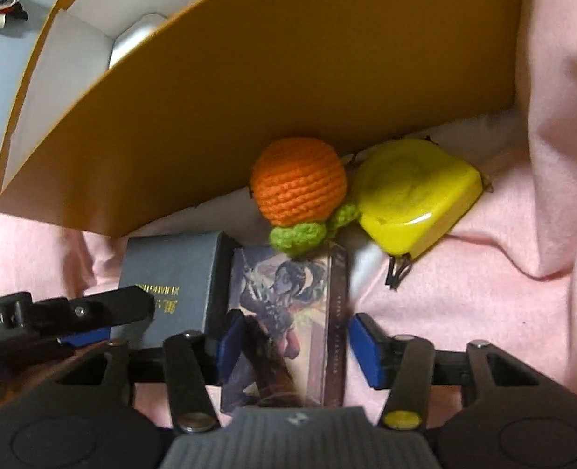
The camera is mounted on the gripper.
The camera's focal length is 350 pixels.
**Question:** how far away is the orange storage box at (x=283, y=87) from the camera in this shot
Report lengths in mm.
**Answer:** It's 126 mm away.

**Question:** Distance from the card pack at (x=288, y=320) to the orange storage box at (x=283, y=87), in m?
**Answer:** ~0.096 m

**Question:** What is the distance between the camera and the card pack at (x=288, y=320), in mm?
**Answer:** 148 mm, roughly.

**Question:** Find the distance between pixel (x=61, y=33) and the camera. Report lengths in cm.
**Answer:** It's about 23.2 cm away.

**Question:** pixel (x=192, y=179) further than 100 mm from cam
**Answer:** yes

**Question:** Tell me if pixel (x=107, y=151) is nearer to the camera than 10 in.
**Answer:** yes

